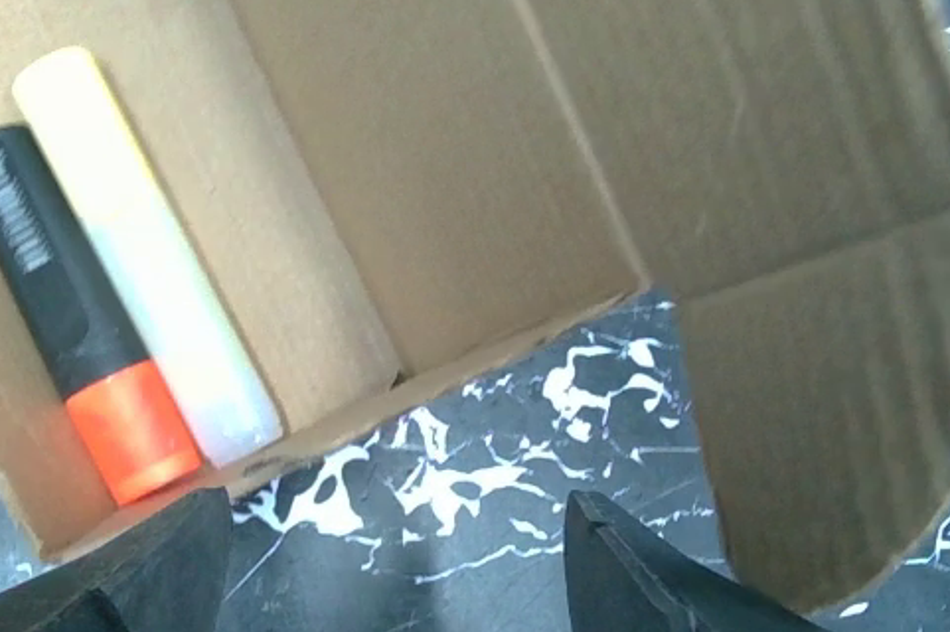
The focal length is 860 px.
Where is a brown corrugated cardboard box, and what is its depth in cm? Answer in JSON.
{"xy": [617, 172], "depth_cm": 11.2}
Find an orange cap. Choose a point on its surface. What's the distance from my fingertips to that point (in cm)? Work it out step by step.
Where the fingertips would meet: pixel (390, 509), depth ≈ 14.9 cm
Orange cap: pixel (123, 409), depth ≈ 22.6 cm
Forward = object depth - fingertip depth = 22.6 - 14.9 = 7.7 cm
Right of the fingertips ≈ -7.5 cm
Down from the fingertips ≈ -1.7 cm
Total distance = √(forward² + right² + down²) = √(7.7² + (-7.5)² + (-1.7)²) = 10.9 cm
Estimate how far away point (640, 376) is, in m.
0.281
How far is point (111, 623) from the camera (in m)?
0.096
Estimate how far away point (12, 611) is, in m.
0.090
